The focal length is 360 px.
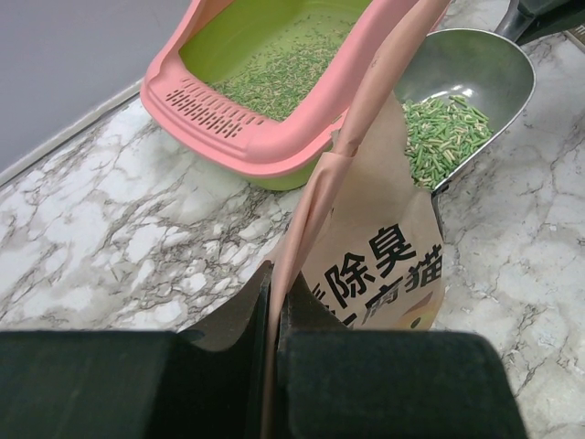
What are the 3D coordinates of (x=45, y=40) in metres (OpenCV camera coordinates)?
(-0.350, -0.256, 0.495)

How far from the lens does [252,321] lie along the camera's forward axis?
0.274 ft

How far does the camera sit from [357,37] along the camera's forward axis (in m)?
0.343

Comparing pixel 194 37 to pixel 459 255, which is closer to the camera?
pixel 459 255

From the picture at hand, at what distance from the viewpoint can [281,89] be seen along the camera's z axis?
0.508 meters

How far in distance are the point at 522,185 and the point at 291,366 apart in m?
0.434

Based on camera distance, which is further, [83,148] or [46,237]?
[83,148]

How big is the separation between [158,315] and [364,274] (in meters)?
0.306

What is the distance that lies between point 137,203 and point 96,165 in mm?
114

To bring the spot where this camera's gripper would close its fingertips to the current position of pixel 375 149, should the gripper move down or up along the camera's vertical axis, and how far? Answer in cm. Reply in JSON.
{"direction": "up", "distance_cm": 4.8}

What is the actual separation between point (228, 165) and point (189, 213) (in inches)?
4.62

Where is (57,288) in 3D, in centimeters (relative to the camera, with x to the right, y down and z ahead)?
(-29.9, 8.0, 44.3)

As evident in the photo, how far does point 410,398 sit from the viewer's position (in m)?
0.030

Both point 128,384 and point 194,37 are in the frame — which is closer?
point 128,384

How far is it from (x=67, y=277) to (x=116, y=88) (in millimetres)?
330

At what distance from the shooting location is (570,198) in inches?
14.47

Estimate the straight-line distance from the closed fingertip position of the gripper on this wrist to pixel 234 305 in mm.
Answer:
55

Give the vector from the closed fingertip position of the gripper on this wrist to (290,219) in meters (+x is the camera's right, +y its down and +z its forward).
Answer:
(0.001, -0.024, 0.272)

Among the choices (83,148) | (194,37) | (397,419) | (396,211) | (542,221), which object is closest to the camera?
(397,419)

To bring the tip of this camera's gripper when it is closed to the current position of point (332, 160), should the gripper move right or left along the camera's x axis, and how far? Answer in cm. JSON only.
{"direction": "right", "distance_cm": 1.8}

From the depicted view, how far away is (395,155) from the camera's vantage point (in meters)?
0.151

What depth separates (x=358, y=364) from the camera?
0.031m

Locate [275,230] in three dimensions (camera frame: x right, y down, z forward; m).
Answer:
(-0.024, 0.007, 0.419)

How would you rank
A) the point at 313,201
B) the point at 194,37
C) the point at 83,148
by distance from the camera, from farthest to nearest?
1. the point at 83,148
2. the point at 194,37
3. the point at 313,201

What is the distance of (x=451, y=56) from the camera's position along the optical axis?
0.758 ft

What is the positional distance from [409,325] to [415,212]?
92 mm

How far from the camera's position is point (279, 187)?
1.362 ft
